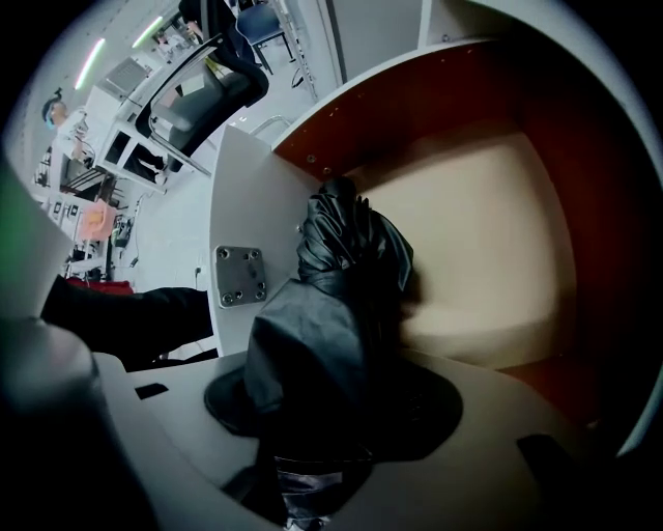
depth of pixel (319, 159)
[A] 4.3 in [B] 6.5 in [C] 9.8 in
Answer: [B] 6.5 in
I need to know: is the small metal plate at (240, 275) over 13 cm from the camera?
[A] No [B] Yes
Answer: [A] No
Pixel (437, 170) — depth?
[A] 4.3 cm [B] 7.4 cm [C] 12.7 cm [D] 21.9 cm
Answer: [C] 12.7 cm
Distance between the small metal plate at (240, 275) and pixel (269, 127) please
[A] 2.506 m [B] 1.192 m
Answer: [B] 1.192 m
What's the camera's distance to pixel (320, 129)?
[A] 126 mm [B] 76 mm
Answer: [A] 126 mm
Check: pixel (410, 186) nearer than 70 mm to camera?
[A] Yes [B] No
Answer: [B] No
